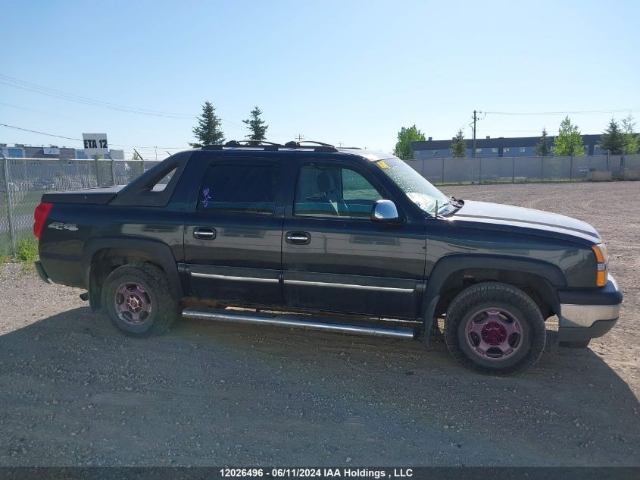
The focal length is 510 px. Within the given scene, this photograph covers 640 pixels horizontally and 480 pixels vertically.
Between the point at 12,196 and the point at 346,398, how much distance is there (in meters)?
8.25

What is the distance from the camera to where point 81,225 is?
5180 mm

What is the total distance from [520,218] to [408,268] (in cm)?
118

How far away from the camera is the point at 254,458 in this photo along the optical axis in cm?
318

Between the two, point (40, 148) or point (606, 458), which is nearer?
point (606, 458)

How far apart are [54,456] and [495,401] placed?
3100 millimetres

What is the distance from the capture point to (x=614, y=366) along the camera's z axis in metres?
4.54

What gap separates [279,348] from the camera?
496cm

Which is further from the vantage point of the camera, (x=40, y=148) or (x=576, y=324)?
(x=40, y=148)

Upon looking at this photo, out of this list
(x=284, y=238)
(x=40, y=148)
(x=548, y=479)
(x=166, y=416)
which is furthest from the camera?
(x=40, y=148)

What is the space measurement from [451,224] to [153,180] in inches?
115

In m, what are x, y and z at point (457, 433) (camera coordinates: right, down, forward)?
(0.94, 1.32, 3.49)

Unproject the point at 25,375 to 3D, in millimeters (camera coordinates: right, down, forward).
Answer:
(-2518, 1159, 4367)

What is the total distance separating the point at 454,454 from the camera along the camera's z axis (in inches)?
127

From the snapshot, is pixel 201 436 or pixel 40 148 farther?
pixel 40 148

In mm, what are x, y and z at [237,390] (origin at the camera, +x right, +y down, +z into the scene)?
(-664, 1206, 4109)

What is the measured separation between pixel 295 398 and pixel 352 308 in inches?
38.4

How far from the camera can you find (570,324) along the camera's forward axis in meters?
4.10

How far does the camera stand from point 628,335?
5.24 metres

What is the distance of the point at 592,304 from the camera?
13.2 ft

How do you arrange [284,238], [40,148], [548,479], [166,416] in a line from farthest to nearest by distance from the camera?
[40,148]
[284,238]
[166,416]
[548,479]

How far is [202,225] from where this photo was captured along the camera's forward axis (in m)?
4.80

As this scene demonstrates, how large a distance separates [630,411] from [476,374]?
1128 mm
